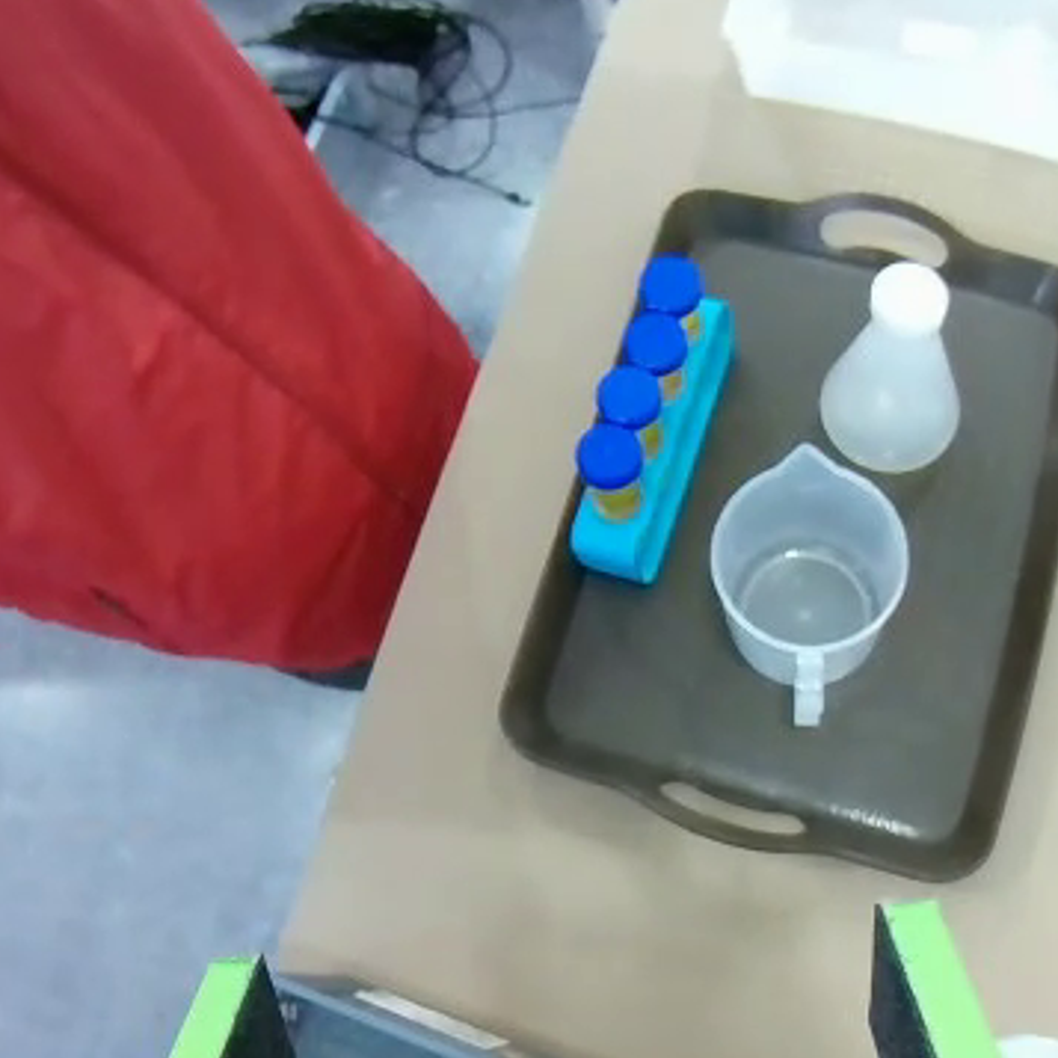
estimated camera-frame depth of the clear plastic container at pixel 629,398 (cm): 54.3
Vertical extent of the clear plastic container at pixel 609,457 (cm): 11.8
